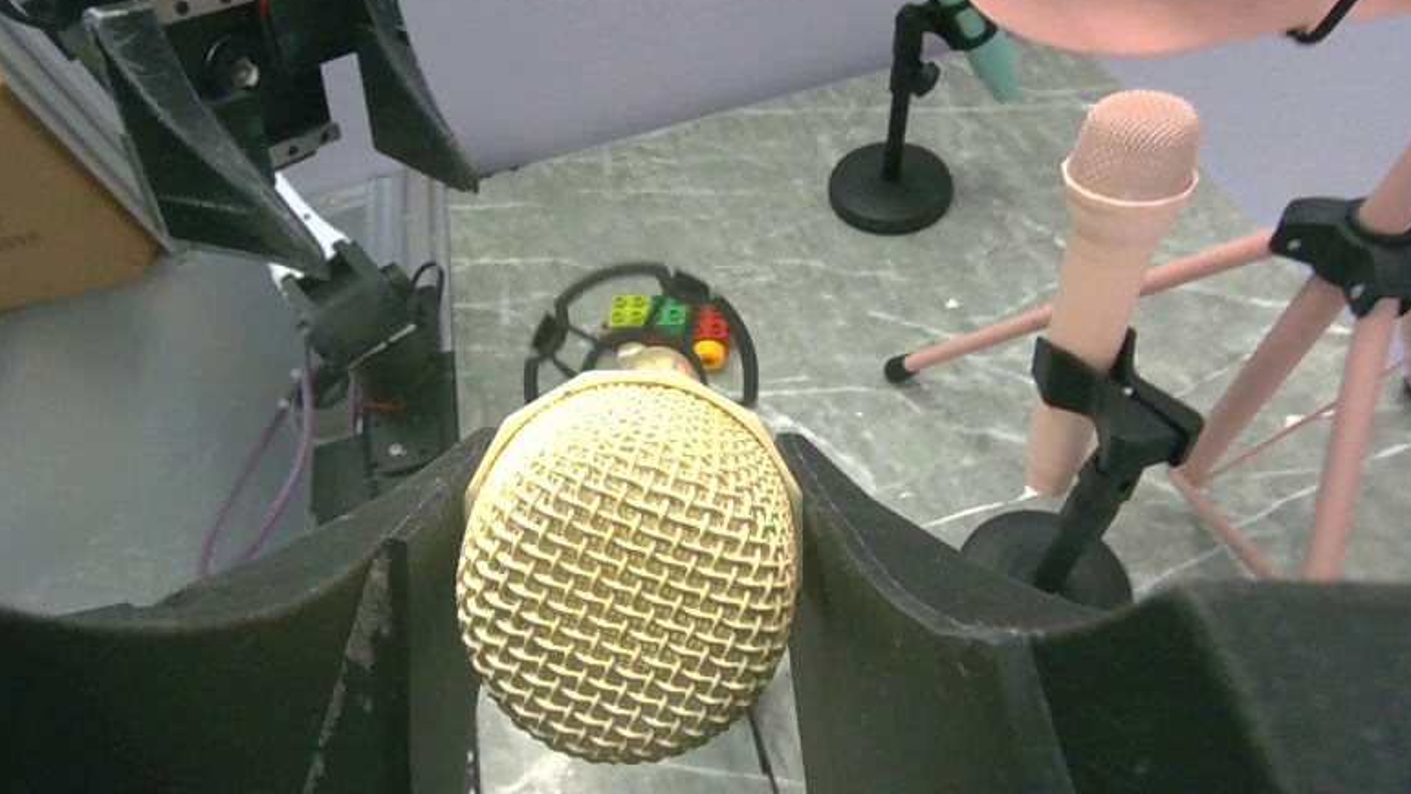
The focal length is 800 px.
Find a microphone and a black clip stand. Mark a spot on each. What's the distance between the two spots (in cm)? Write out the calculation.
Microphone: at (631, 541), depth ≈ 9.4 cm
Black clip stand: at (1030, 545), depth ≈ 52.9 cm
Gap in the image plane ≈ 26.8 cm
Depth gap = 52.9 - 9.4 = 43.5 cm
Total distance = √(gap in the image plane² + depth gap²) = √(26.8² + 43.5²) = 51.1 cm
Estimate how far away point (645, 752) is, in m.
0.095
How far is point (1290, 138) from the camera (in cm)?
62.6
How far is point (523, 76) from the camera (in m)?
0.832
